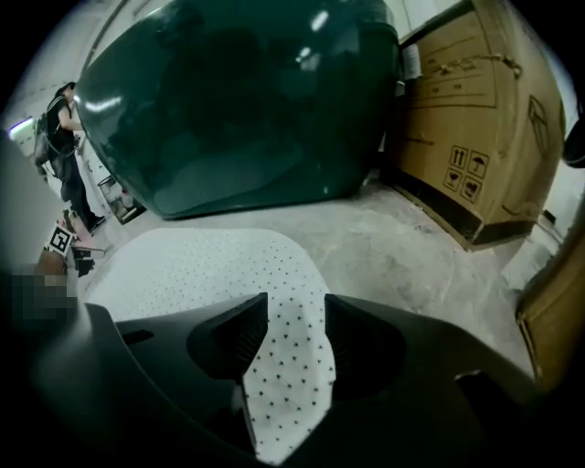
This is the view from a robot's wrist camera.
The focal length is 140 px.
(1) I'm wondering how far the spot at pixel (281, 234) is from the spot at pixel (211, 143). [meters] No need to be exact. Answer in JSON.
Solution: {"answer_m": 0.25}
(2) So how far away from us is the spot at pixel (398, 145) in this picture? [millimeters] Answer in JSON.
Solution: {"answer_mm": 382}
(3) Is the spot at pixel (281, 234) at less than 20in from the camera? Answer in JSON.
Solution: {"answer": true}
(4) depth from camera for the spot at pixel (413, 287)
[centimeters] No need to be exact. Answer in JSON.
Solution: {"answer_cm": 15}
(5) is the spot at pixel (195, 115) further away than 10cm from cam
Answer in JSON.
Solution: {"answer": true}
